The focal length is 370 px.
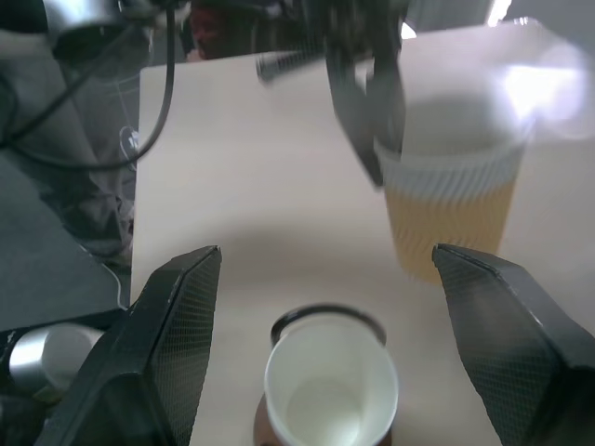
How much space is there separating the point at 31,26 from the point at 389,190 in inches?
9.76

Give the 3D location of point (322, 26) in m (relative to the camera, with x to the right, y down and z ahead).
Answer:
(0.014, -0.091, 0.168)

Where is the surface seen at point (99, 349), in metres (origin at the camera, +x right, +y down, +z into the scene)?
(-0.032, 0.021, 0.060)

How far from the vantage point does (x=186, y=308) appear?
73mm

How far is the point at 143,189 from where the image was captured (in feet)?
1.477

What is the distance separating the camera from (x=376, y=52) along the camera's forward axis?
16.6cm

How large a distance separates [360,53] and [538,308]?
139 mm

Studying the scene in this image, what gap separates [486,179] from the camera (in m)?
0.160

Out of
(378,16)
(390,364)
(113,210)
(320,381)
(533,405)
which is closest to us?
(533,405)

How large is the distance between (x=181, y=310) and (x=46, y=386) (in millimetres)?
450

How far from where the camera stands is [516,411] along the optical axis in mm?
66

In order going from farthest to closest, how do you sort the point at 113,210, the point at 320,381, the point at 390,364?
1. the point at 113,210
2. the point at 320,381
3. the point at 390,364

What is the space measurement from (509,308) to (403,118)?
0.400 ft

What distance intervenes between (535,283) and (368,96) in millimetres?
121

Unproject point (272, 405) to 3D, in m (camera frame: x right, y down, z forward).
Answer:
(-0.011, 0.104, 0.208)

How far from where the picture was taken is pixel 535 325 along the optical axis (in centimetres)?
6.3

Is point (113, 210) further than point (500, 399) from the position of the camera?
Yes

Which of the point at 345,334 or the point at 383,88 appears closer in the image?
the point at 383,88

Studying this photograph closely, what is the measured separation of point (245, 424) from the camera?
0.282 m

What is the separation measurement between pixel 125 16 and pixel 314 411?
306 millimetres

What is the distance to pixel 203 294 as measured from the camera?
86 mm

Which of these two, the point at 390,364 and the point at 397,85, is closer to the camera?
the point at 397,85

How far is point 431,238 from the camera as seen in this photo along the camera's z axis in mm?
184
